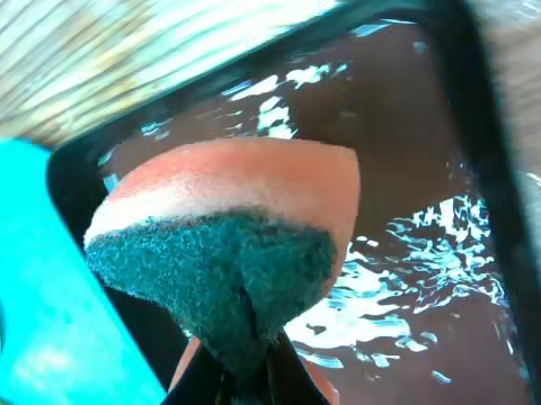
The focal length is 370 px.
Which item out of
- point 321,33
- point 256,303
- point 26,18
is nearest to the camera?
point 256,303

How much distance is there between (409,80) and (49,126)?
0.19 meters

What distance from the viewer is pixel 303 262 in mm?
69

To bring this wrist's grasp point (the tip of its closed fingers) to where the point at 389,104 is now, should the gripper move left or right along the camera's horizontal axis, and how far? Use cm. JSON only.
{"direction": "right", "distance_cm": 5.8}

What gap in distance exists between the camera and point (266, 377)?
7.0 cm

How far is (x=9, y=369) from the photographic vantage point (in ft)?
0.96

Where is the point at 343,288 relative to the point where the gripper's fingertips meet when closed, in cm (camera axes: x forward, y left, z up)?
(10.6, -4.6, -1.2)

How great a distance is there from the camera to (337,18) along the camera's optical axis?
6.00 inches

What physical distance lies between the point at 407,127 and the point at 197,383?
141 millimetres

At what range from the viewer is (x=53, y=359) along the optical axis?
27.5cm

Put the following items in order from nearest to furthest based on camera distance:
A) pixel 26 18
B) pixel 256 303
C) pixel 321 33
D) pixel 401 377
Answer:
pixel 256 303 → pixel 321 33 → pixel 26 18 → pixel 401 377

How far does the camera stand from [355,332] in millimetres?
210

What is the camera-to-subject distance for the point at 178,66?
17.5 cm

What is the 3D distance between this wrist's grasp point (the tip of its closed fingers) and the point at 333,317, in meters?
0.13

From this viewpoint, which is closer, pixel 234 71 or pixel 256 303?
pixel 256 303

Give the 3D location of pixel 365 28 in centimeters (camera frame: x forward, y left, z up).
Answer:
(15.3, -3.9, 7.2)

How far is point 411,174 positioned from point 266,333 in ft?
0.42

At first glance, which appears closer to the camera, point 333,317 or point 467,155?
point 467,155

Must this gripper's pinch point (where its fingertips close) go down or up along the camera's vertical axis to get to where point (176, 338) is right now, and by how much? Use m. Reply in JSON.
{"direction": "down", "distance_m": 0.047}

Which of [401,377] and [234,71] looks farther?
[401,377]

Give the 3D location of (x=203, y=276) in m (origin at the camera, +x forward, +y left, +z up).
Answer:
(0.067, 0.012, -0.014)

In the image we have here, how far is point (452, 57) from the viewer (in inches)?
5.95

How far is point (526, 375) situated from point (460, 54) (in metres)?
0.17

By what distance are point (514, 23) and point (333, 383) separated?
0.673 ft

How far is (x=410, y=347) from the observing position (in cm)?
20.6

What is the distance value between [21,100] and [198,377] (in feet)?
0.69

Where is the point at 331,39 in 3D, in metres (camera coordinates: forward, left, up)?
(0.156, -0.026, 0.069)
